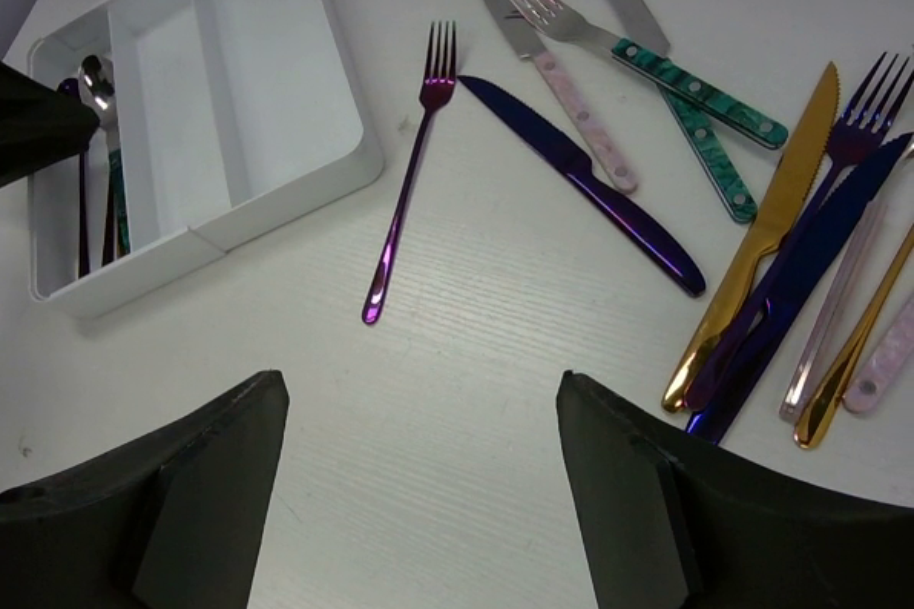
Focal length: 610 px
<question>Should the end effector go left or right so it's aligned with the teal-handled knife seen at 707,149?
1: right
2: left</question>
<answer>1</answer>
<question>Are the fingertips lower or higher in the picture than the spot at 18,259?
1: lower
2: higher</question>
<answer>1</answer>
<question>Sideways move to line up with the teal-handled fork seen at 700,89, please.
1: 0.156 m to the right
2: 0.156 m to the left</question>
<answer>1</answer>
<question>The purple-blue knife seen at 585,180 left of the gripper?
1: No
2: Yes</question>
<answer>1</answer>
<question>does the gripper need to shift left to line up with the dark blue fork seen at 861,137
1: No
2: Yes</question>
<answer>1</answer>
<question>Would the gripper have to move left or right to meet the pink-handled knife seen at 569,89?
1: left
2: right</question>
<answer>2</answer>
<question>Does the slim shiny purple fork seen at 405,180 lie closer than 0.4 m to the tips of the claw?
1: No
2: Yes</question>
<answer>2</answer>
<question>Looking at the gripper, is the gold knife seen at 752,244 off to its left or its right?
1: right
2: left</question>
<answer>1</answer>
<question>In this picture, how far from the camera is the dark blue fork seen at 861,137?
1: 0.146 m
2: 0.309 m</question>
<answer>2</answer>
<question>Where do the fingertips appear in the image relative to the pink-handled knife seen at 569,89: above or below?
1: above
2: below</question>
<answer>2</answer>
